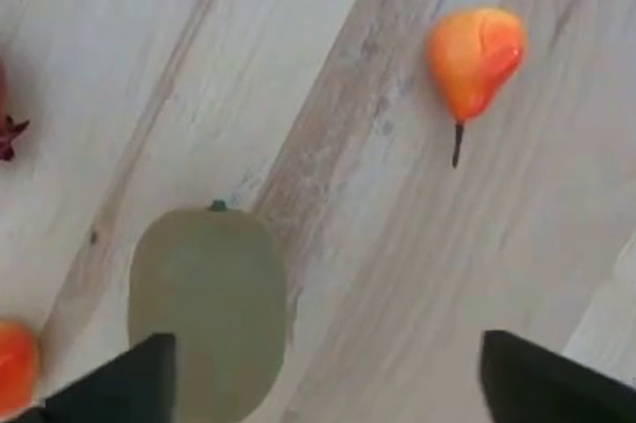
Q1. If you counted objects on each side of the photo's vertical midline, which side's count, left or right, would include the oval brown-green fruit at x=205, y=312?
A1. Left

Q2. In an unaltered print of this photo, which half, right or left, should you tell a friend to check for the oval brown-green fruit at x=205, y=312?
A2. Left

